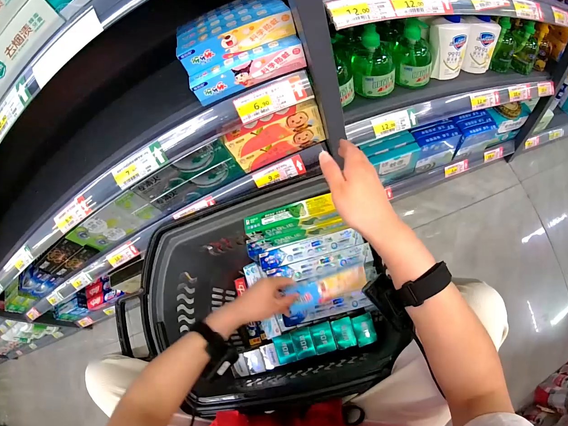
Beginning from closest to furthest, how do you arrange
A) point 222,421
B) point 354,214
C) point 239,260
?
point 354,214, point 222,421, point 239,260

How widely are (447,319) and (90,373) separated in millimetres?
572

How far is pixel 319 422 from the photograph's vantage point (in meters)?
0.34

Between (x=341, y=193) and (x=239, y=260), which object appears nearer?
(x=341, y=193)

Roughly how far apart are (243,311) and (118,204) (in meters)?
0.31

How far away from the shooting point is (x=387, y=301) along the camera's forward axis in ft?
0.92

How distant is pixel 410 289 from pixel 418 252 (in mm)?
39

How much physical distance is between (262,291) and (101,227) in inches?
14.46

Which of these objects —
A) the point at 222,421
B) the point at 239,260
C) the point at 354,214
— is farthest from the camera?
the point at 239,260

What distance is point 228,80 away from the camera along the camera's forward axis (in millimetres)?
329

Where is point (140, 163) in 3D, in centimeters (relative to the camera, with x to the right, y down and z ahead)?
(-21.2, -8.0, 37.6)

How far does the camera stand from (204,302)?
2.171ft

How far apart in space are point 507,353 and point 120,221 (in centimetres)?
121.4

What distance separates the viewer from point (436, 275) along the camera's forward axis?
0.24 m

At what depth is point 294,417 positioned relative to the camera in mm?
377

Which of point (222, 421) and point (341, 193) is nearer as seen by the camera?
point (341, 193)

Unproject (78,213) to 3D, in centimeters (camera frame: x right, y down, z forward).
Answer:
(-35.5, -1.4, 39.0)

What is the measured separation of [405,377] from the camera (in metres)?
0.29

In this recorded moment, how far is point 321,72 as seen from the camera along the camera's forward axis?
33.4 centimetres

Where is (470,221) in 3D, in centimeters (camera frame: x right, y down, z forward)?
(61.4, 0.6, 77.5)

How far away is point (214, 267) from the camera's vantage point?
70.0 centimetres

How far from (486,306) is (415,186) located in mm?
566
